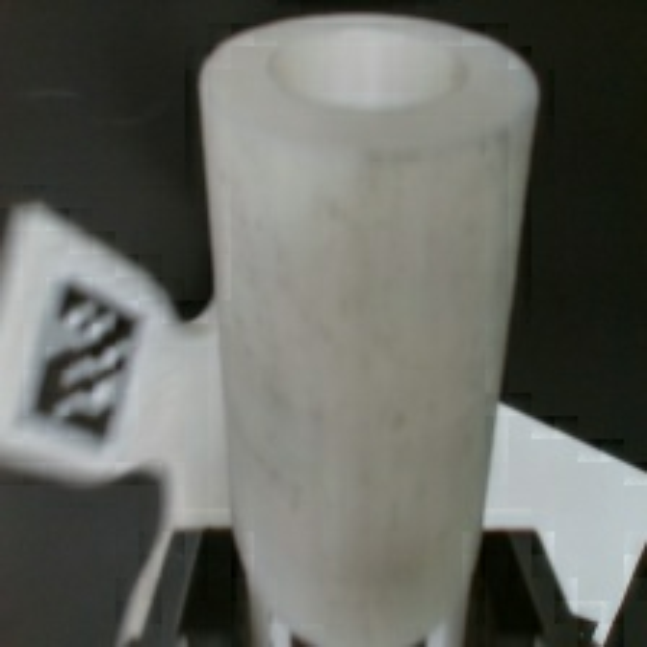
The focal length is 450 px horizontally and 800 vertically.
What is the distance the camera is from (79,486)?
186mm

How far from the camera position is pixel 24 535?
187 mm

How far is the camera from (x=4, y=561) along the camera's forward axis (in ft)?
0.62

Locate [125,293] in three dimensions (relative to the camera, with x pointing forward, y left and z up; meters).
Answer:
(0.119, 0.053, 0.004)

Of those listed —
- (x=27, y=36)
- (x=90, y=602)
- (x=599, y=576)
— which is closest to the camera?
(x=27, y=36)

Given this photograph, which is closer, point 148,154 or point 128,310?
point 128,310

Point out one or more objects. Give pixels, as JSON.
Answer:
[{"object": "short cylindrical leg", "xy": [362, 290]}]

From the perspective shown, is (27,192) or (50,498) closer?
(27,192)

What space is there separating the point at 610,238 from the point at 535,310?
3.4 cm

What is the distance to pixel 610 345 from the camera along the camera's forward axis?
0.20 meters

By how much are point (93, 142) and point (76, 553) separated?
99 millimetres

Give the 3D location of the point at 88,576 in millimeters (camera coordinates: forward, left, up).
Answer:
(195, 102, -62)

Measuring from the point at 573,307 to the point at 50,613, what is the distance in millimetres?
236

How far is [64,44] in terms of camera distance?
5.92 inches

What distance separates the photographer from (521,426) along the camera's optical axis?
205 millimetres

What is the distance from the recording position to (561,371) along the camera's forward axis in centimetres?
20.2

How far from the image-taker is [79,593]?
0.20 m

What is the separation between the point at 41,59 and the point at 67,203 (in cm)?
2.8
